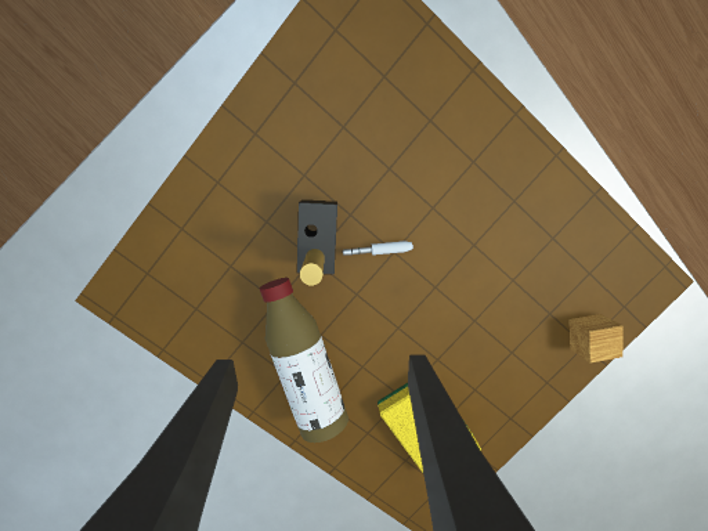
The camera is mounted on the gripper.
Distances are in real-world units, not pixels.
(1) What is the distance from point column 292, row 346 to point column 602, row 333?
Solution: 0.312 m
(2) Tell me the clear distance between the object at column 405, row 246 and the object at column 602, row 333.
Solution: 0.196 m
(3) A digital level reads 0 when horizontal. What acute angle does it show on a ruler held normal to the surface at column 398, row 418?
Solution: 90°
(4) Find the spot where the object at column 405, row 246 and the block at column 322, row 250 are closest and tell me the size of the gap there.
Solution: 0.008 m
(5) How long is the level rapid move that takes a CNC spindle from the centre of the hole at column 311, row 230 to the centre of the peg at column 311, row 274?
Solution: 0.025 m
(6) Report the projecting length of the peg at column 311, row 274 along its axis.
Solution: 0.061 m
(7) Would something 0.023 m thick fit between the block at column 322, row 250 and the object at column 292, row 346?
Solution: no
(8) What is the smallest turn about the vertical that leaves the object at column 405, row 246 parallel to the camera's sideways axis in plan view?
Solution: 5°
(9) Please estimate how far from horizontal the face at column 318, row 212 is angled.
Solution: 0°
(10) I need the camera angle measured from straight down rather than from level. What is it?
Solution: 13°
